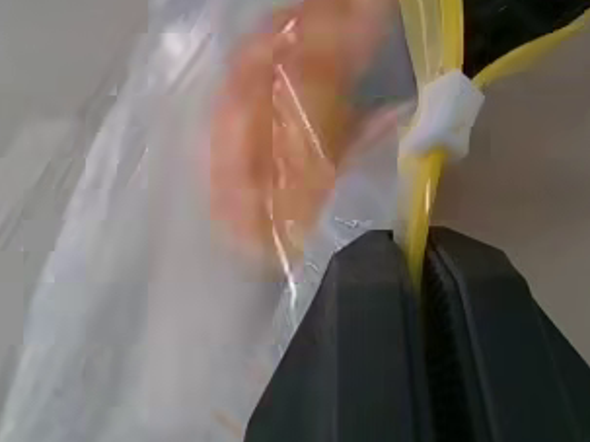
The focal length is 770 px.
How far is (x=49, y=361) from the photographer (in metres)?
0.227

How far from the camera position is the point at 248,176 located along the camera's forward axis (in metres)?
0.201

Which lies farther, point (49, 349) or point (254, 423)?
point (49, 349)

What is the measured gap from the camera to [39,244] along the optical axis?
26.1 cm

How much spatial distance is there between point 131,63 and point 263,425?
255 millimetres

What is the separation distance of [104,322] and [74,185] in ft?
0.216

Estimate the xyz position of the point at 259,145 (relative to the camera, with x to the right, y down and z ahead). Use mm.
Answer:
(-9, -19, 197)

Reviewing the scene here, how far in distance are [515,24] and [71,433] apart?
15.1 cm

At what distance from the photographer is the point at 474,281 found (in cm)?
7.6

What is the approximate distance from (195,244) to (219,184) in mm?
18

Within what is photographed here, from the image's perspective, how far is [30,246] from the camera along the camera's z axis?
0.862 ft

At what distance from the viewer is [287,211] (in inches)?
7.36

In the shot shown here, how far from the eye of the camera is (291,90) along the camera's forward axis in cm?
18.9

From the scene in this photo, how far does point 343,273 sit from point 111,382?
5.75 inches

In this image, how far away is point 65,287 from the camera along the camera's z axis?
242 mm

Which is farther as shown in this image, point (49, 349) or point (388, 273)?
point (49, 349)

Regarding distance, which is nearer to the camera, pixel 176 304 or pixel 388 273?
pixel 388 273

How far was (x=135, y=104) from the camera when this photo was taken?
0.927ft

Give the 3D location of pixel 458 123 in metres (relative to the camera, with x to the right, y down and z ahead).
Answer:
(0.020, -0.012, 0.093)

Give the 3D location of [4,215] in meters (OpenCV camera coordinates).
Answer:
(-0.104, -0.002, 0.281)
